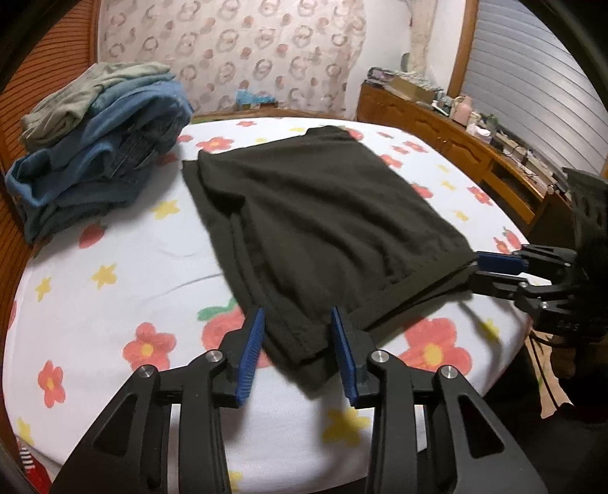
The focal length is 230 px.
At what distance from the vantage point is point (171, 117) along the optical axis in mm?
159

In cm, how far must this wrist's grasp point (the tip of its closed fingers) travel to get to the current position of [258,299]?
2.5

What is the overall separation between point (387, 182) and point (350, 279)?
14.8cm

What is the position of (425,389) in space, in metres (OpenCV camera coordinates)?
(0.044, 0.046, 0.062)

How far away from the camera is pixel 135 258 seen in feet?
0.479

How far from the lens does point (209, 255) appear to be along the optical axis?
6.21 inches

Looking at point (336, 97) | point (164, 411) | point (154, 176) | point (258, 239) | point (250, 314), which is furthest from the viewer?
point (336, 97)

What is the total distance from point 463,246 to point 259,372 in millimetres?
193

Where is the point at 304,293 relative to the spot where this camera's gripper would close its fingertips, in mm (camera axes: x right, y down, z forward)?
(4, -12, 6)

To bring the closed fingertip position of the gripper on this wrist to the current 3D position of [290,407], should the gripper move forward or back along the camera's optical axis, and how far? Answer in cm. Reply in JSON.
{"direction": "back", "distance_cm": 3.1}

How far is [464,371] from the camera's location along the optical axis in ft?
0.382

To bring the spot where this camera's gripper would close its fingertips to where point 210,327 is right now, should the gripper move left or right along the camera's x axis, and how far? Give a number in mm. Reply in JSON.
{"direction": "left", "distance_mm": 50}

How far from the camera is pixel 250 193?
19.7 centimetres

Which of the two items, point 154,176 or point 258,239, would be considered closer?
point 258,239

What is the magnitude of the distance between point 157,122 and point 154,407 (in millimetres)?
209

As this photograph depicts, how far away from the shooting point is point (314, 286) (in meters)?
0.141

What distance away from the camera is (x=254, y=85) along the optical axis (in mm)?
1563

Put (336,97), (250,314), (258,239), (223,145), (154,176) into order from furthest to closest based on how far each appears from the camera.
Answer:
(336,97) > (223,145) > (154,176) > (258,239) > (250,314)

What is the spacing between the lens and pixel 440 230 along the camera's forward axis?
19.1 centimetres

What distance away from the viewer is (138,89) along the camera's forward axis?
0.434 feet

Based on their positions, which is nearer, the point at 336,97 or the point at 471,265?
the point at 471,265

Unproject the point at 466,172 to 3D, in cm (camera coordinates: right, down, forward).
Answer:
(102.9, -50.2, 109.5)

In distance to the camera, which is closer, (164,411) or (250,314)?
(164,411)

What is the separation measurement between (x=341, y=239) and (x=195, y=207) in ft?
0.421

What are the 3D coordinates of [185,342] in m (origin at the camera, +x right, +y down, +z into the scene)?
(-0.063, 0.049, 0.115)

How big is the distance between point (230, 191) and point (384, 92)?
6.674 ft

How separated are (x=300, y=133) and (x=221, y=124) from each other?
13.7 cm
